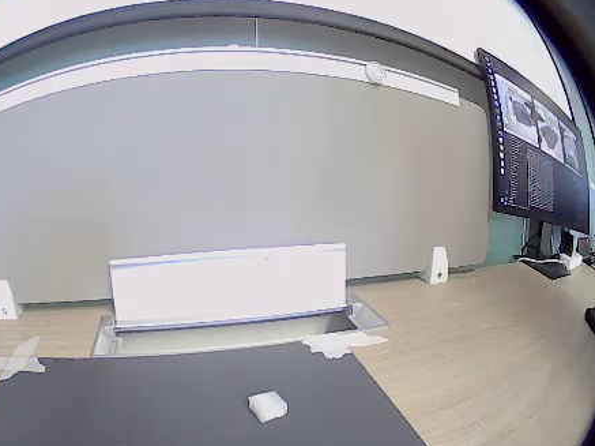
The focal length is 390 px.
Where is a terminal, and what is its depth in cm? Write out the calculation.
Position in the image: (268, 405)
Edges: (251, 411), (284, 400)
Apparent size = sqrt((284 - 251)**2 + (411 - 400)**2) = 35 px
Physical size ~ 2.8 cm
Depth = focal length * physical size / apparent size = 390 * 2.8 / 35 = 31.2 cm
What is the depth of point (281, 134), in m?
0.460
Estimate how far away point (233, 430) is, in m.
0.279
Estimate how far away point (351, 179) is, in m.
0.498
